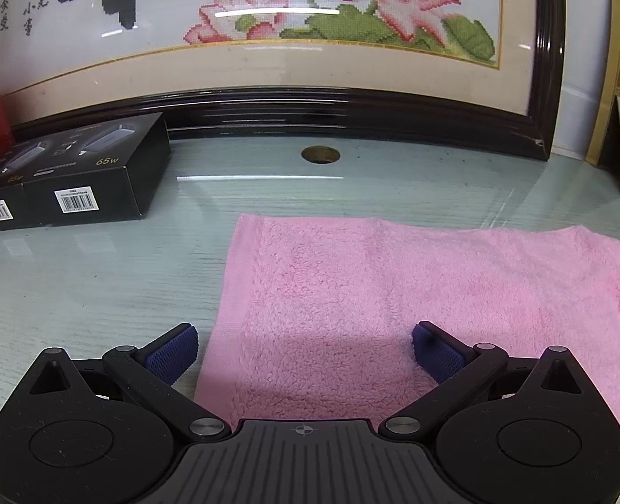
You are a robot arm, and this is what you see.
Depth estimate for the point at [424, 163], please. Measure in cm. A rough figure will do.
Approximately 30 centimetres.
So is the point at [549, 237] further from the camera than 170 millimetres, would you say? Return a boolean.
true
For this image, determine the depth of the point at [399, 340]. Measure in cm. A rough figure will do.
It's 16 centimetres away.
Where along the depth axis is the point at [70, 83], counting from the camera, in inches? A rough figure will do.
Depth: 11 inches.
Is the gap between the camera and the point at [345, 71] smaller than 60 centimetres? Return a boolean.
true
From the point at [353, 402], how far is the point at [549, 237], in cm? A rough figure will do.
Straight line: 21 centimetres.
